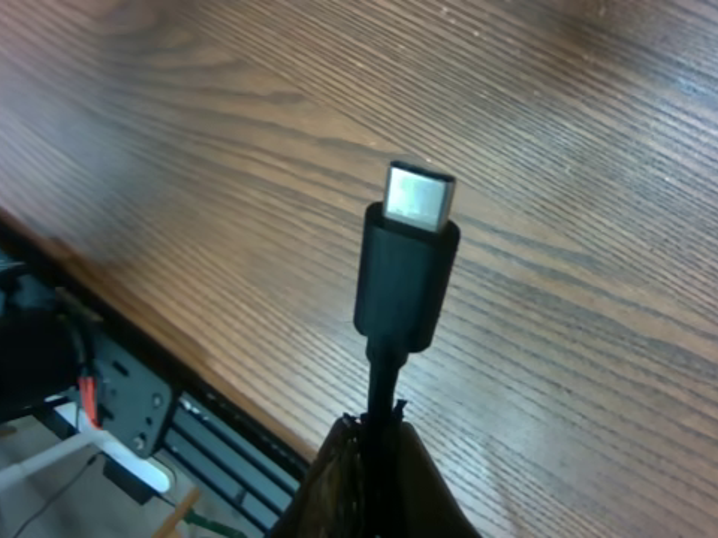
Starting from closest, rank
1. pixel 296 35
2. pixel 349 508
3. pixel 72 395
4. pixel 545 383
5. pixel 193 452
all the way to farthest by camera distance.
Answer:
pixel 349 508, pixel 545 383, pixel 296 35, pixel 193 452, pixel 72 395

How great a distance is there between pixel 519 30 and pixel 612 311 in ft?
0.466

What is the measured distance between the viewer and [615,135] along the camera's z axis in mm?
215

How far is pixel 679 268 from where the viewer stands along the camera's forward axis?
8.40 inches

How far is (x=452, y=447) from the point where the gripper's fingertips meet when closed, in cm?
20.1

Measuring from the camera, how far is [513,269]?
9.64 inches

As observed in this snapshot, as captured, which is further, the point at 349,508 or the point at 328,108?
the point at 328,108

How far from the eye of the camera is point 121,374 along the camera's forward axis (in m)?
0.341

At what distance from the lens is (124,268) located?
361 millimetres

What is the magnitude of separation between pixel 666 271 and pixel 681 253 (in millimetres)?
10

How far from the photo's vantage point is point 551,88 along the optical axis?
0.731ft

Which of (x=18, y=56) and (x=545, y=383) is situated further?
(x=18, y=56)

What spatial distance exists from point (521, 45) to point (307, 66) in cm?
11.6

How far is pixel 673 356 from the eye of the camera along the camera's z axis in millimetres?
221

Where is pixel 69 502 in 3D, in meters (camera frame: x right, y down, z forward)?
(-1.152, 0.935, 1.993)

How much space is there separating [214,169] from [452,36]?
0.165 metres

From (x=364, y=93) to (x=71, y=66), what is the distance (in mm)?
227

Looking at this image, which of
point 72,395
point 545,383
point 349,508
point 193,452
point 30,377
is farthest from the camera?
point 72,395

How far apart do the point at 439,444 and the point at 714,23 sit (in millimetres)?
245

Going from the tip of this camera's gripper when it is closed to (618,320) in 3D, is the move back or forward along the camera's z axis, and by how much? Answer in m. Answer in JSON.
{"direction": "forward", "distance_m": 0.133}

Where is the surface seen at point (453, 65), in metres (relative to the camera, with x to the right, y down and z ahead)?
(0.048, -0.102, 0.239)

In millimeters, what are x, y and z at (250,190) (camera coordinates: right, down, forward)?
(-66, -49, 304)

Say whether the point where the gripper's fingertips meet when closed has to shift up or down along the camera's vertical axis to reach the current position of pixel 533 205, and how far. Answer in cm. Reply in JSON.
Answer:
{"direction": "up", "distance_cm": 6.6}

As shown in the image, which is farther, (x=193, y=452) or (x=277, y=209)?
(x=193, y=452)

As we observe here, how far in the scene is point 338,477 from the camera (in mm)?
70

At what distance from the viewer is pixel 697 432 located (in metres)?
0.222

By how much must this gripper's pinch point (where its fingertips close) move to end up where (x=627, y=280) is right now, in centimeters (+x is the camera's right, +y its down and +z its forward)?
(12.3, -2.9, 12.9)
